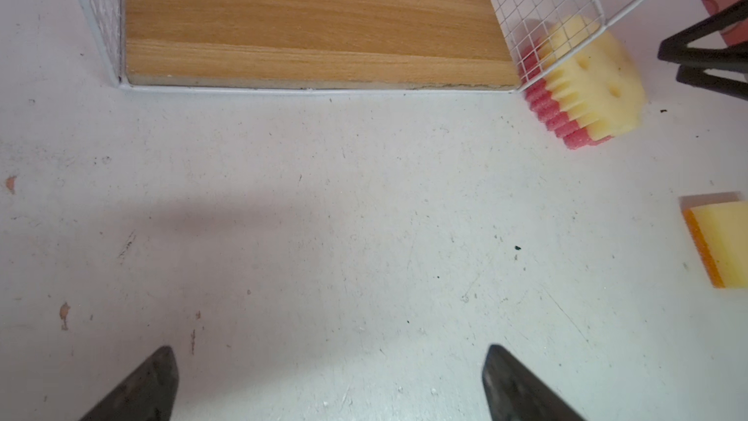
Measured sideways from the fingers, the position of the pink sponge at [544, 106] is 7 in right.
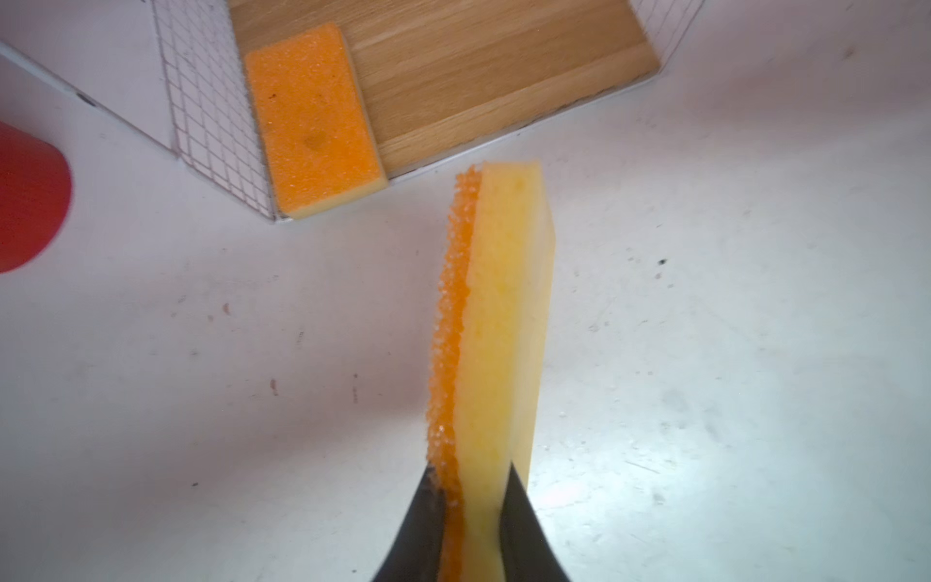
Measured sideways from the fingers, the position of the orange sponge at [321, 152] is 4 in left.
